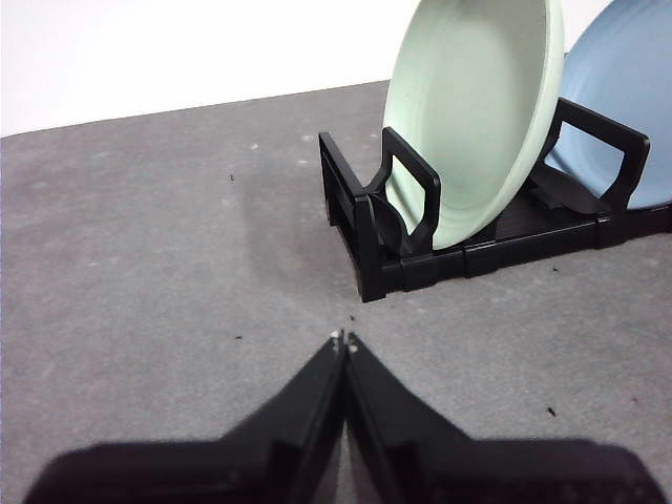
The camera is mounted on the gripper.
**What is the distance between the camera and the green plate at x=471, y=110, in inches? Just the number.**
13.2

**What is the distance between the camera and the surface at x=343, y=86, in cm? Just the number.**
74.9

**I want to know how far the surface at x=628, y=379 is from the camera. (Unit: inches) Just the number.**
9.9

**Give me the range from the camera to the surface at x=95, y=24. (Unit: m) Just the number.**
0.642

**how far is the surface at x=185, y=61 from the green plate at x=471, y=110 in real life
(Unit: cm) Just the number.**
51.1

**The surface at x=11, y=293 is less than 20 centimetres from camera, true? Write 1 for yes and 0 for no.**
0

